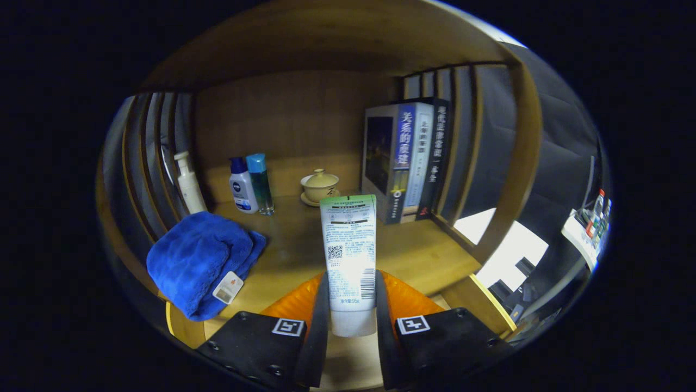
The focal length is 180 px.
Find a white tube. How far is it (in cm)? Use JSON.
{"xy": [349, 256], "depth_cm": 12.3}
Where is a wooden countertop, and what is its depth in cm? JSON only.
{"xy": [413, 253], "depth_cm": 27.5}
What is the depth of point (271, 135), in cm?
38.6
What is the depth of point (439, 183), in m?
0.325
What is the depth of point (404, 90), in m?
0.362
